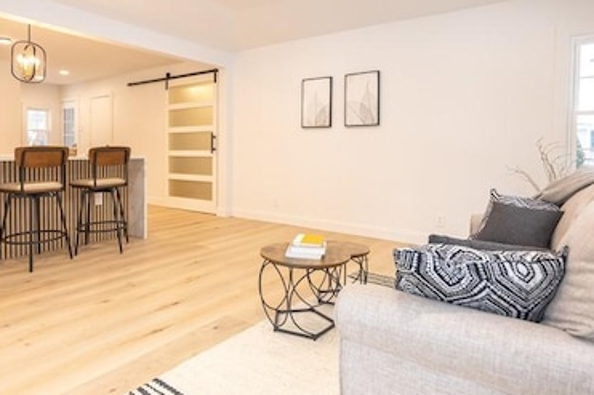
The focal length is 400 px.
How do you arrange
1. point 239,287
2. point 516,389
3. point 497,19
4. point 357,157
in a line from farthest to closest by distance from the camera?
point 357,157
point 497,19
point 239,287
point 516,389

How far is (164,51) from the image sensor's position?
468 cm

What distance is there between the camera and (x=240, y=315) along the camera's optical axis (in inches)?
98.7

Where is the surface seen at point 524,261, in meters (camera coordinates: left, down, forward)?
(-0.60, 0.16, 1.15)

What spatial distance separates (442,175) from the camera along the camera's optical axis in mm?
4365

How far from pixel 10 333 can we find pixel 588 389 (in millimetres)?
2508

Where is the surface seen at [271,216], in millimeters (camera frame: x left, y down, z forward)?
(400, 242, 5676)

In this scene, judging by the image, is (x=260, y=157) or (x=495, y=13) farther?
(x=260, y=157)

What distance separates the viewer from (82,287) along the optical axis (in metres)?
2.86

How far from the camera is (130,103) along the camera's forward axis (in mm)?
7204

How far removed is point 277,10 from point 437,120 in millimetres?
2183

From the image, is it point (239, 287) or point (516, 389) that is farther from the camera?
point (239, 287)

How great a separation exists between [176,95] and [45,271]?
408cm

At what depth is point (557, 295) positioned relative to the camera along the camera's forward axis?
1128 mm

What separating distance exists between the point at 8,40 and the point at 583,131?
22.7 feet

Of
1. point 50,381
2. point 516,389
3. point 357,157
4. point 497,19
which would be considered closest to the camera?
point 516,389

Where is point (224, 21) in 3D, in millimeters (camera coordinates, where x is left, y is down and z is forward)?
(913, -2194, 4673)

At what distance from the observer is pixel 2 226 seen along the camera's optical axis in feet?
10.9

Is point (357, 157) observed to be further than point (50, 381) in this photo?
Yes

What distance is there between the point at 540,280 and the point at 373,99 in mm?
3818

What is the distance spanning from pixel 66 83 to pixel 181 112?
384cm

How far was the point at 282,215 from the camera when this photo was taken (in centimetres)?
557

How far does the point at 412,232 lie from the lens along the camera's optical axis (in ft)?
15.0
